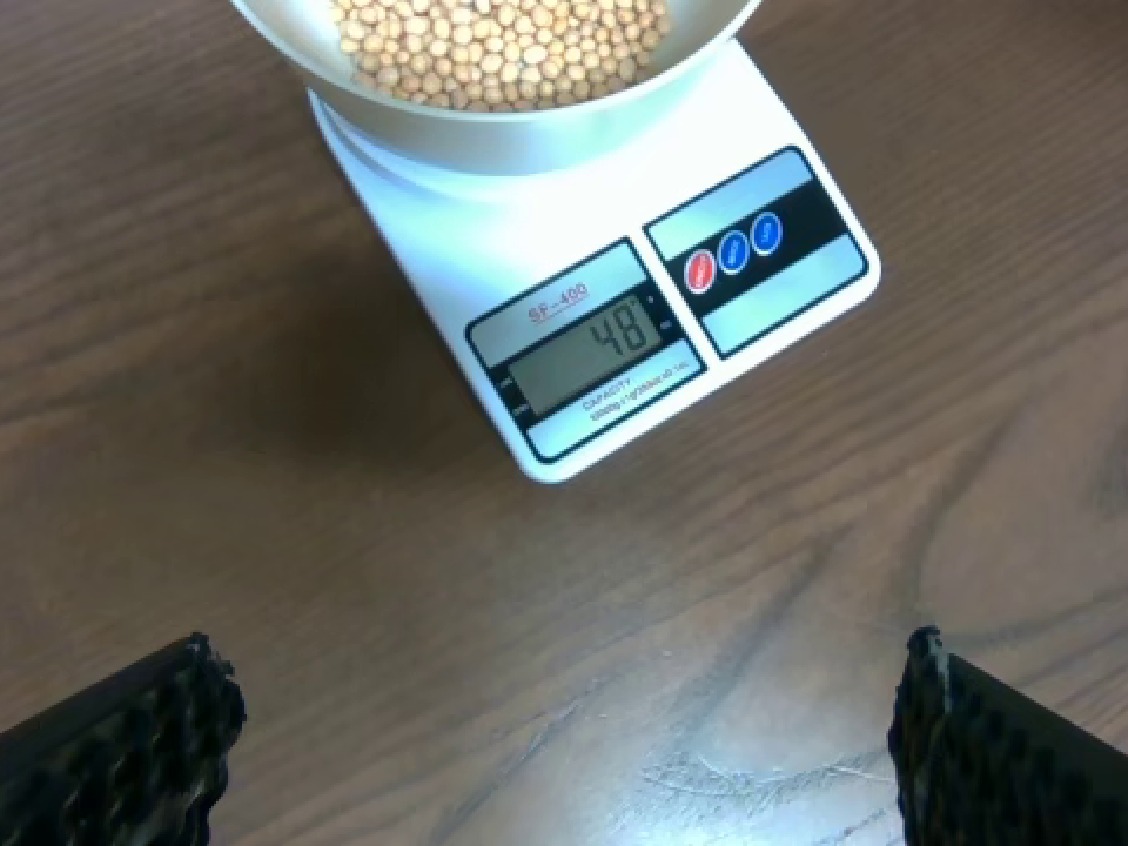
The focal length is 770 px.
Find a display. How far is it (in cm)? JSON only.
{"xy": [616, 337], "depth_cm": 26.9}
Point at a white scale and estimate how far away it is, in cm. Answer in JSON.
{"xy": [621, 273], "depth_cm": 27.1}
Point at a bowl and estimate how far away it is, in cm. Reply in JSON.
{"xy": [480, 142], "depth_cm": 20.6}
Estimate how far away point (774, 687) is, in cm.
26.7
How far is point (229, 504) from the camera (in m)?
0.27
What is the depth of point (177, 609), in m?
0.26
